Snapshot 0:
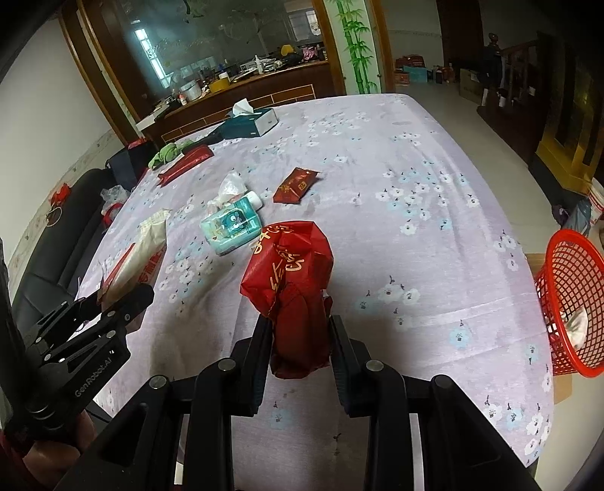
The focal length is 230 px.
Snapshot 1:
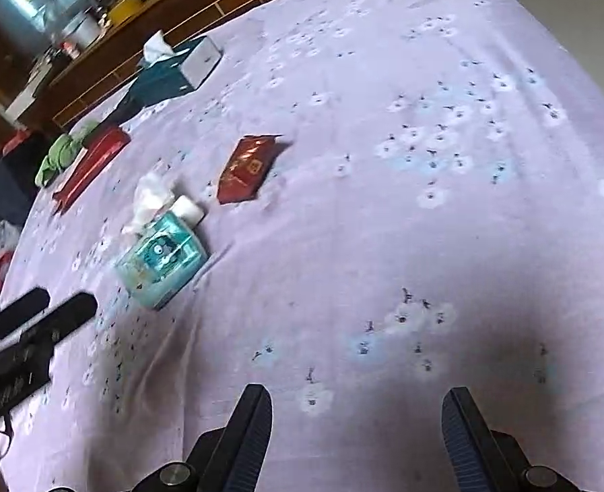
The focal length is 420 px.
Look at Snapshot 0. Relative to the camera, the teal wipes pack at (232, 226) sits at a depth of 0.310 m.
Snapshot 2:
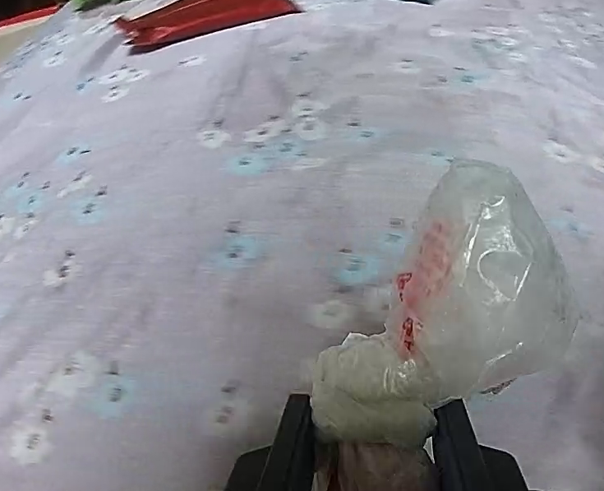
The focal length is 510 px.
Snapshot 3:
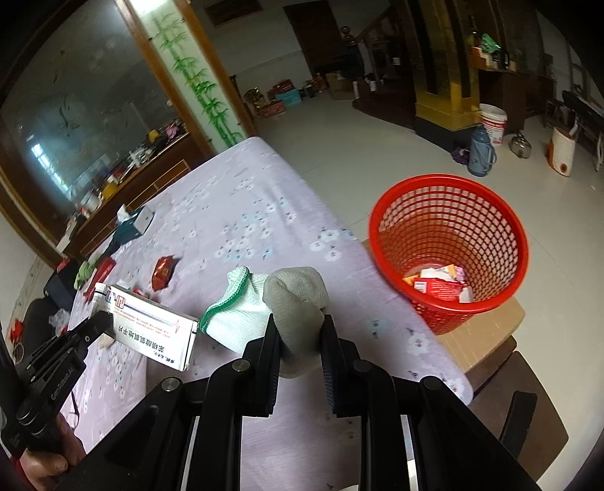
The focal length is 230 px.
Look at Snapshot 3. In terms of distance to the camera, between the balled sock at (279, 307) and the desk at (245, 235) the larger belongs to the desk.
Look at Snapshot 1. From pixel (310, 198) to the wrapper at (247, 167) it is 0.071 m.
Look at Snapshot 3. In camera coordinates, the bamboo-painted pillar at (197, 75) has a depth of 0.852 m.
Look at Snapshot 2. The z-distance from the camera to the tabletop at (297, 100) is 0.352 m.
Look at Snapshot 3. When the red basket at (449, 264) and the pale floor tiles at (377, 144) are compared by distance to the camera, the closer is the red basket.
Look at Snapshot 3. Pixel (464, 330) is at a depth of 0.302 m.
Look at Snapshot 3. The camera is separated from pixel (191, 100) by 0.938 m.
